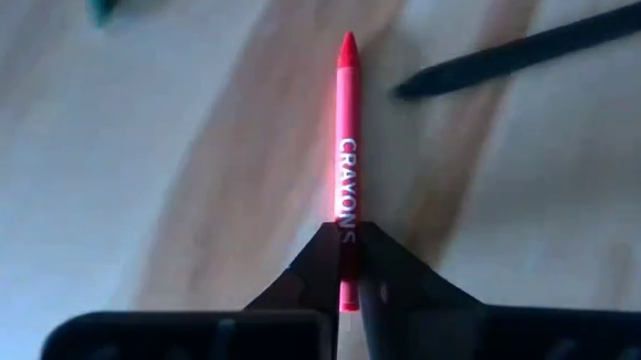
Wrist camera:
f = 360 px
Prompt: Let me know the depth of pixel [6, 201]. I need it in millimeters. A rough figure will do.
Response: approx. 106 mm

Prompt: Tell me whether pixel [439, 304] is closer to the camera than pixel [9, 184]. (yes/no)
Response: yes

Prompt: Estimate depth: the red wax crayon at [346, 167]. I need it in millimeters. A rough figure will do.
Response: approx. 104 mm

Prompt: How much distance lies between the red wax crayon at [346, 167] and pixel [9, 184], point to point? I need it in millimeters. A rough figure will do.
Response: approx. 102 mm

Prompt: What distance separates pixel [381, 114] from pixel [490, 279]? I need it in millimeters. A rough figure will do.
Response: approx. 60 mm

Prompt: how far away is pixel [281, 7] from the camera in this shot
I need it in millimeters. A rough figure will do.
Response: approx. 118 mm

